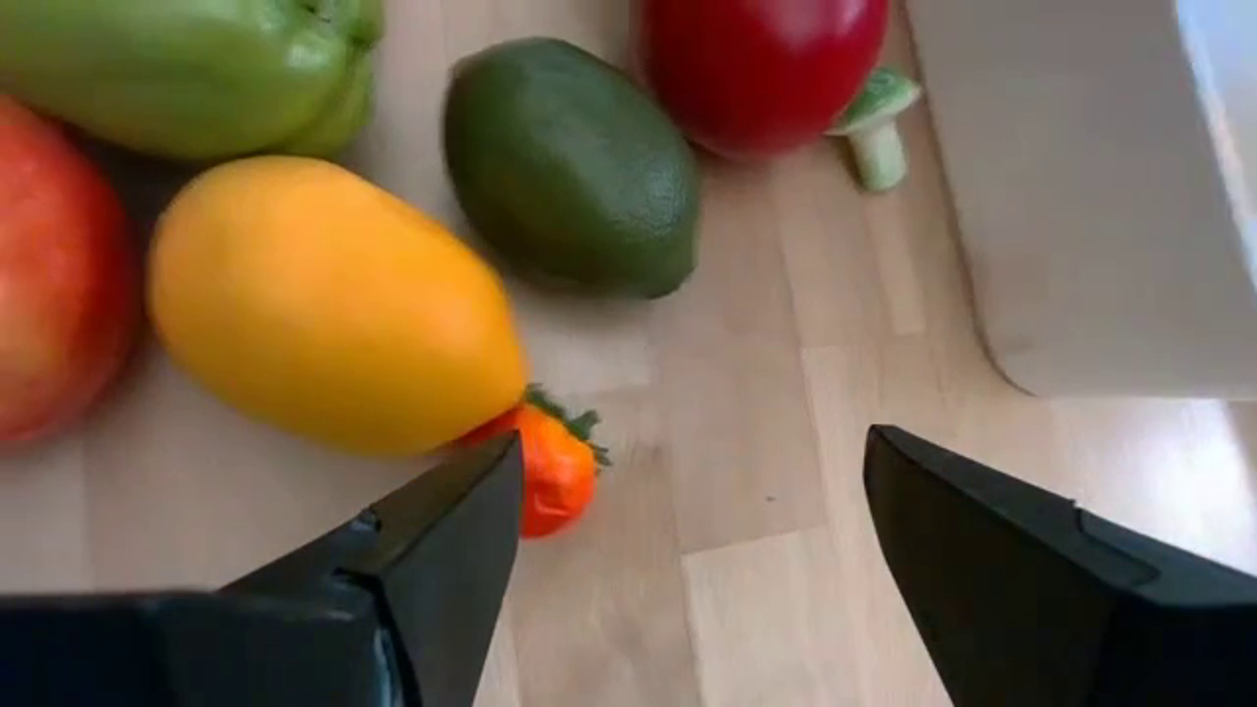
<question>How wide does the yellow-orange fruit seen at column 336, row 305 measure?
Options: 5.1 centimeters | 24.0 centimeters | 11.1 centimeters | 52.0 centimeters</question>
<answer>5.1 centimeters</answer>
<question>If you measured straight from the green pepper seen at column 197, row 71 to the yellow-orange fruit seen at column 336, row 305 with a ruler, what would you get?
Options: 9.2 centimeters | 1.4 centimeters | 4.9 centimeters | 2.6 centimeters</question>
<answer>4.9 centimeters</answer>
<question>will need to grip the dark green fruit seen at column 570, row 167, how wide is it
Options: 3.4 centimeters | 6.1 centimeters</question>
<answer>6.1 centimeters</answer>
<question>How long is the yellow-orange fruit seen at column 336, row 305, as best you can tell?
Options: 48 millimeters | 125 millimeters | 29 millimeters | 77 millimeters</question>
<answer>77 millimeters</answer>
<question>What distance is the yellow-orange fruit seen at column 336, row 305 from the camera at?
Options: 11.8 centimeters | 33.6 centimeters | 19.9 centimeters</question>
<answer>11.8 centimeters</answer>
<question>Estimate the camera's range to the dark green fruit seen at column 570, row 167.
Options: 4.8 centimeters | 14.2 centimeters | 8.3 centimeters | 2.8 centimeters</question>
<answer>14.2 centimeters</answer>
